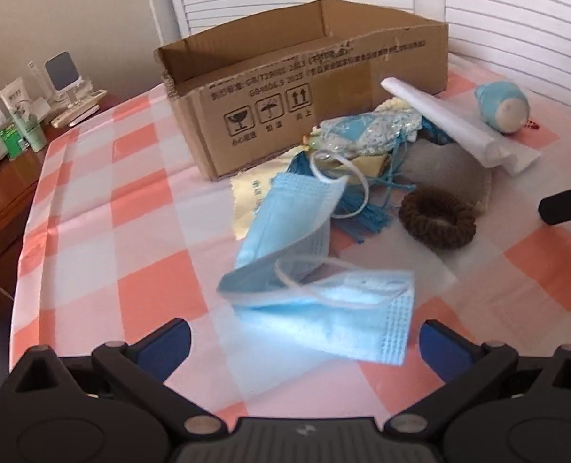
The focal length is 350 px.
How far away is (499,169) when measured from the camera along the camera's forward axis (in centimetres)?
22.6

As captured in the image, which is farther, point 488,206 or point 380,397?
point 488,206

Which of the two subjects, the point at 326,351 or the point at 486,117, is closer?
the point at 326,351

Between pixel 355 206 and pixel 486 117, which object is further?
pixel 486 117

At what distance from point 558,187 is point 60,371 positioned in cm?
29.9

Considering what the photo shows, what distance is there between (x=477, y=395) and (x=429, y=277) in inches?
4.83

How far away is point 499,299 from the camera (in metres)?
0.158

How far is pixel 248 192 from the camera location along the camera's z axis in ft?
0.819

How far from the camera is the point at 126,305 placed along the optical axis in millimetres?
203

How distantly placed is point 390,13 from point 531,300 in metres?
0.326

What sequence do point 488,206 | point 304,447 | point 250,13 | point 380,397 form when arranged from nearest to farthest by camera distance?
1. point 304,447
2. point 380,397
3. point 488,206
4. point 250,13

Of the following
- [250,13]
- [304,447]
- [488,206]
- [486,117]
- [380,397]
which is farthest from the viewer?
[250,13]

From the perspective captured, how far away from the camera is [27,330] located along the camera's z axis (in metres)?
0.198

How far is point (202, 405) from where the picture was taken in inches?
5.99

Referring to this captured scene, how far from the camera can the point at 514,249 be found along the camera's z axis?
0.177m

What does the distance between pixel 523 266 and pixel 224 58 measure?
0.427m

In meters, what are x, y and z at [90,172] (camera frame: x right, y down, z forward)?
(-0.207, -0.063, 0.327)

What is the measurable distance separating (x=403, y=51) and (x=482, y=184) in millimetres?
136

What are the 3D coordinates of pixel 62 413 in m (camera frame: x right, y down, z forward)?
(-0.044, 0.035, 0.052)

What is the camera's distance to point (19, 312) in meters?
0.215

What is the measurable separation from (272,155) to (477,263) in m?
0.173

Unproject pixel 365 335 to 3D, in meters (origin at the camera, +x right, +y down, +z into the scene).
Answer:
(0.035, 0.046, 0.147)

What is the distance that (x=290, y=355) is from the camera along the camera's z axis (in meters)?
0.163
